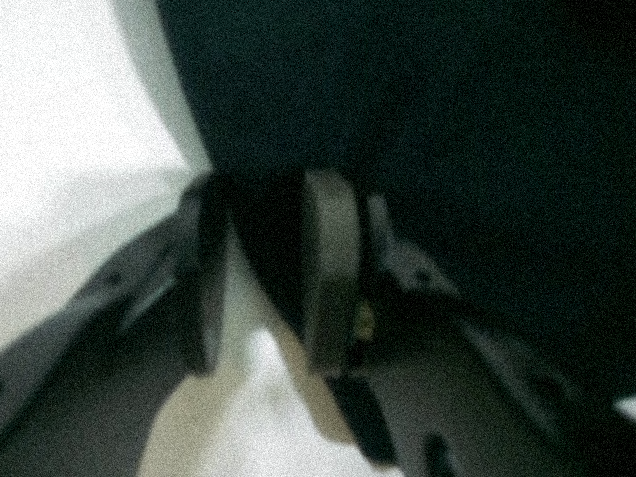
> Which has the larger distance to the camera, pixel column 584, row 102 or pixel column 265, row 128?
Pixel column 584, row 102
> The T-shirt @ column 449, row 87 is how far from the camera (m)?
Approx. 0.122 meters
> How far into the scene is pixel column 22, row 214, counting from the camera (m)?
Approx. 0.101 meters
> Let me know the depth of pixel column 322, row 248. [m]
Approx. 0.087 meters
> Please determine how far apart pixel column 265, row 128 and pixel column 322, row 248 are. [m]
Approx. 0.036 meters
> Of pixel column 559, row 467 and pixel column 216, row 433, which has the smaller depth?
Pixel column 559, row 467
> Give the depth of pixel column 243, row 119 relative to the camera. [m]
Approx. 0.105 meters
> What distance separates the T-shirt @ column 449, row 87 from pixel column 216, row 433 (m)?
Approx. 0.108 meters
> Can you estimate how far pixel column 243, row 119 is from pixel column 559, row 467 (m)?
Approx. 0.085 meters
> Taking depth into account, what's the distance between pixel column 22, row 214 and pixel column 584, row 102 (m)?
Approx. 0.157 meters
